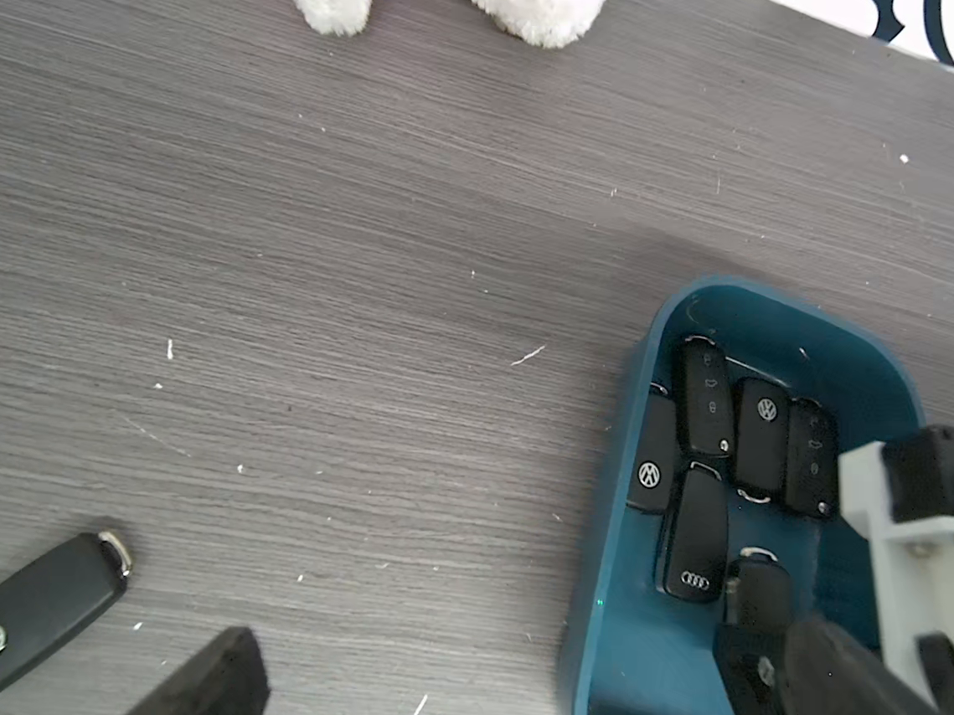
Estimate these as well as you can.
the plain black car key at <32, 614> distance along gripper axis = 3.8 inches
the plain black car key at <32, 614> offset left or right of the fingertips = Left by 7.8 inches
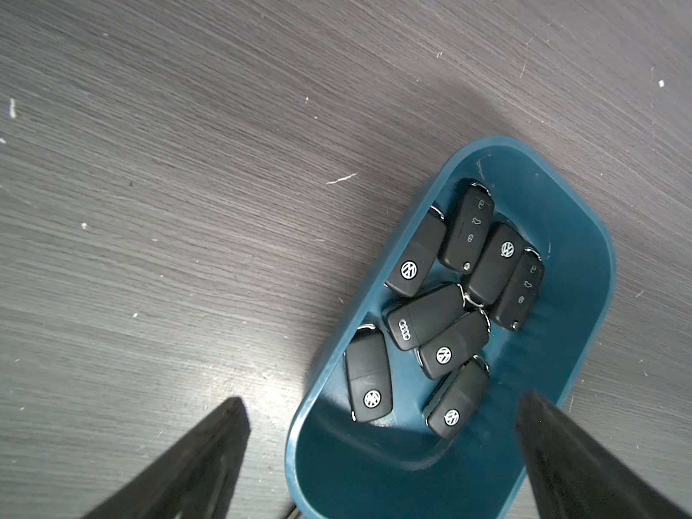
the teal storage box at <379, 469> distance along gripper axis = 2.7 inches
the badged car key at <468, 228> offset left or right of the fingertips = Right by 2.8 inches
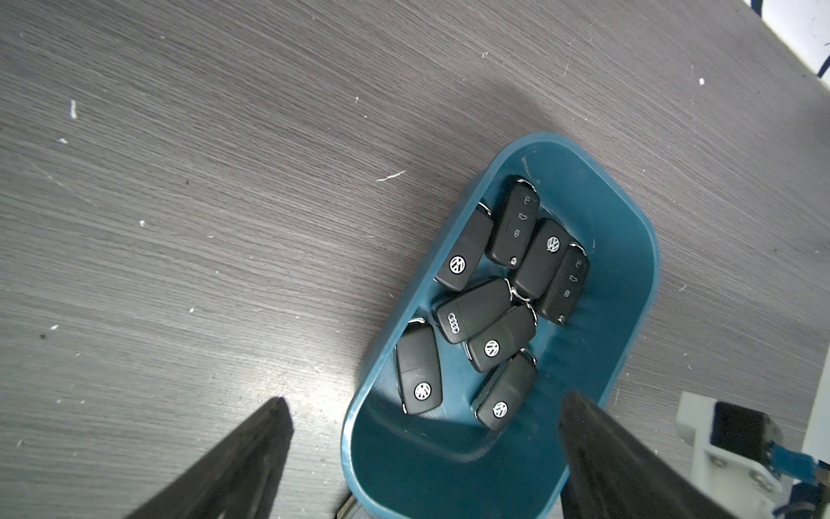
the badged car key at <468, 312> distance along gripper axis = 4.6 inches
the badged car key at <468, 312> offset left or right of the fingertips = Right by 1.5 inches
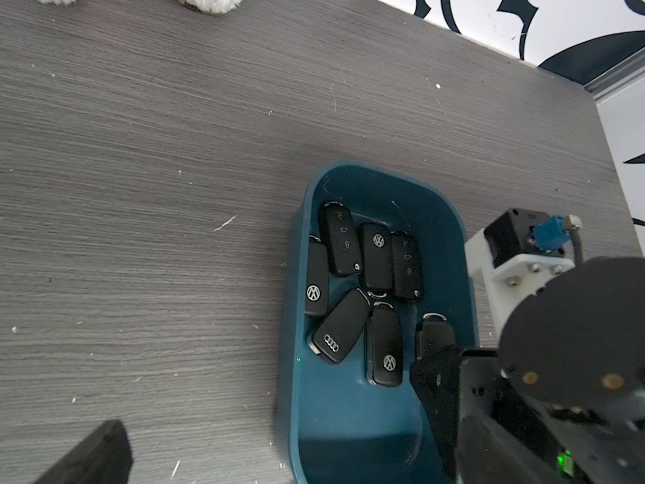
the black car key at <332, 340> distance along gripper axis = 6.4 inches
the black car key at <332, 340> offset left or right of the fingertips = Right by 1.5 inches
